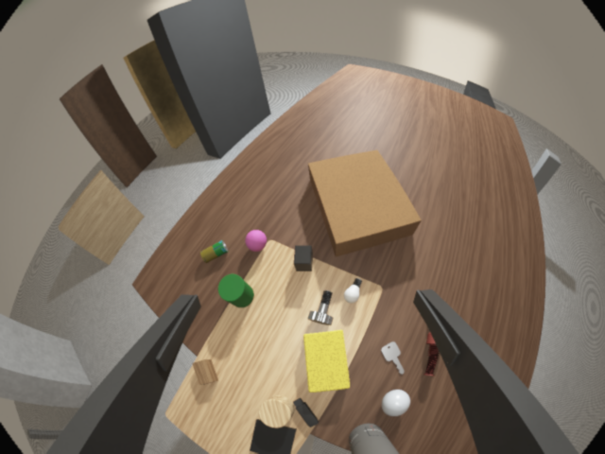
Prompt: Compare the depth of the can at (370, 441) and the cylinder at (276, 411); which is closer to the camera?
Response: The can.

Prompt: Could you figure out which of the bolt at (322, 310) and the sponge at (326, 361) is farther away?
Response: The bolt.

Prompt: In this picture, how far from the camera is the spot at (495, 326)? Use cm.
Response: 27.4 cm.

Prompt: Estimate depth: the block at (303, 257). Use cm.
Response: 35.9 cm.

